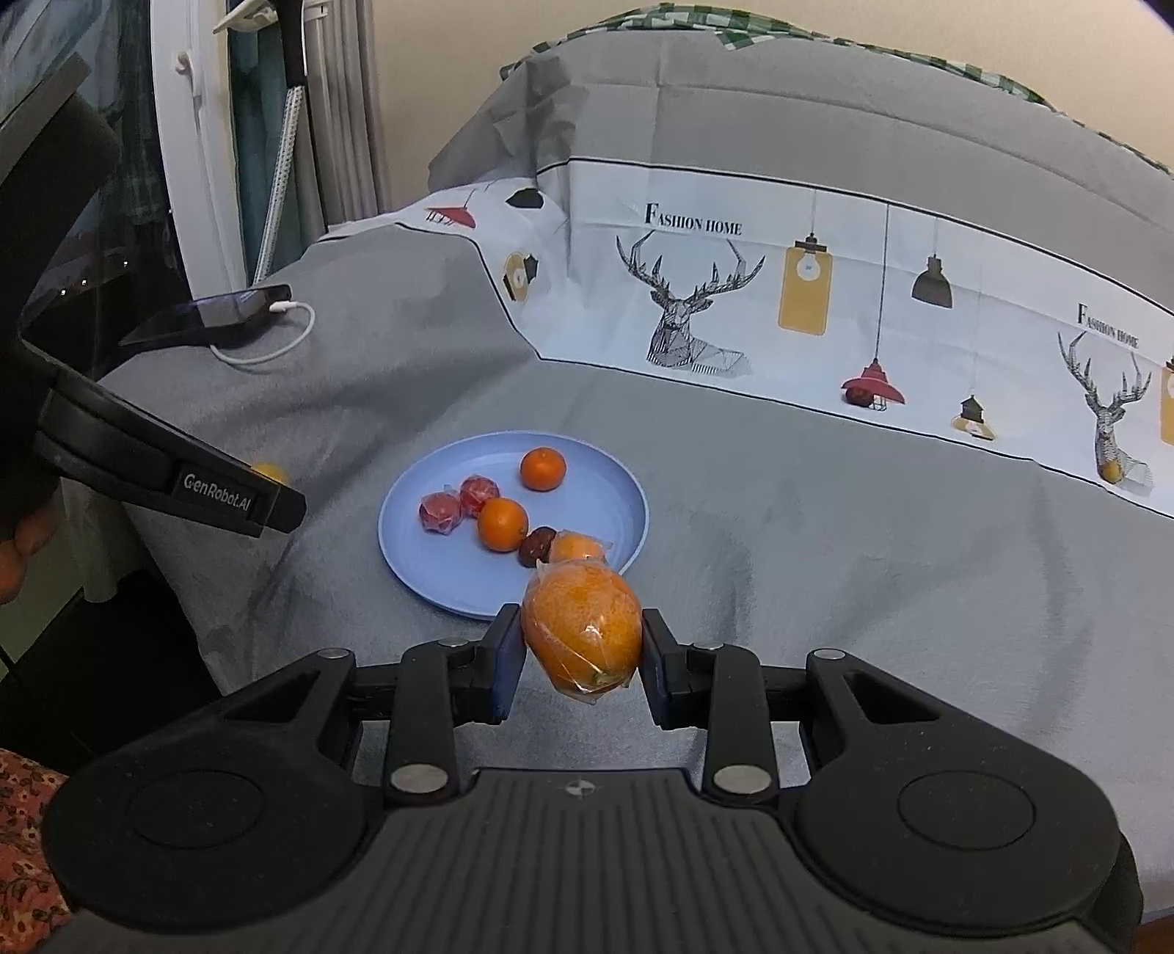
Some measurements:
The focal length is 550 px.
Prompt: Set the gripper width for the orange at pixel (503, 525): how wide is it, in centimetres?
Response: approximately 3.6 cm

Prompt: Compare the light blue plate with the orange at pixel (503, 525): which one is closer to the camera?
Response: the orange

Prompt: What distance separates the orange at pixel (503, 525) from the light blue plate at pixel (601, 501), in centimetres?
Response: approximately 9.2 cm

